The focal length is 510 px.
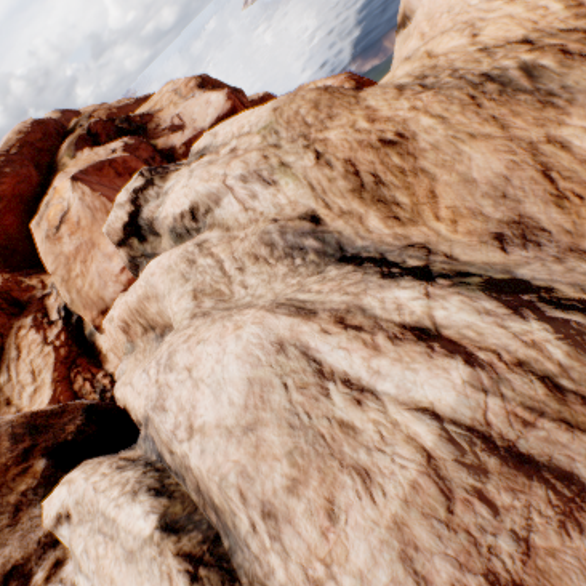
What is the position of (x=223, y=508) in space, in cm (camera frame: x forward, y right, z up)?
(282, -40, -121)

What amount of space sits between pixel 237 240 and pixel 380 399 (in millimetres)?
2168

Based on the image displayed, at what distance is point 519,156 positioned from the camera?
361 centimetres

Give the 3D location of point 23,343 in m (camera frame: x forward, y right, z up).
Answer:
(33.62, -19.16, -3.56)

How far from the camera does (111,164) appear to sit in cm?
3536

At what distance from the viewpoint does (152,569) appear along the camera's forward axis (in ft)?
9.47

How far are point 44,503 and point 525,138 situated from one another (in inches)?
188

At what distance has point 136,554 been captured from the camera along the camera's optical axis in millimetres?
3024

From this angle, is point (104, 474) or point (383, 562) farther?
point (104, 474)

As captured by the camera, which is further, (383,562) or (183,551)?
(183,551)

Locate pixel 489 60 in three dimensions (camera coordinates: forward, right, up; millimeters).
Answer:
(4331, 1474, 1811)

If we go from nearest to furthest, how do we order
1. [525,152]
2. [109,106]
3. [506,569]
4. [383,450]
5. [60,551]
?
[506,569] → [383,450] → [525,152] → [60,551] → [109,106]

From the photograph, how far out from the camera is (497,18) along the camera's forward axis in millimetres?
4819

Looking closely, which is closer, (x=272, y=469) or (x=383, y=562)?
(x=383, y=562)

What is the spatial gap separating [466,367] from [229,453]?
1304mm

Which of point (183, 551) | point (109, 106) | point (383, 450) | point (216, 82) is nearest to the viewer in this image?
point (383, 450)

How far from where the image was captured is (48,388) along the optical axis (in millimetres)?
32424

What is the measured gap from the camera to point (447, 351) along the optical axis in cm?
280

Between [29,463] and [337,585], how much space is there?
3523 millimetres

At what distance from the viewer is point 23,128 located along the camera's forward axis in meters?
45.3

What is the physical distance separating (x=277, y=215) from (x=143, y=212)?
2.49 meters

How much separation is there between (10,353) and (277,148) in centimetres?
3587

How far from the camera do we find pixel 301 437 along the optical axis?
2.73 metres
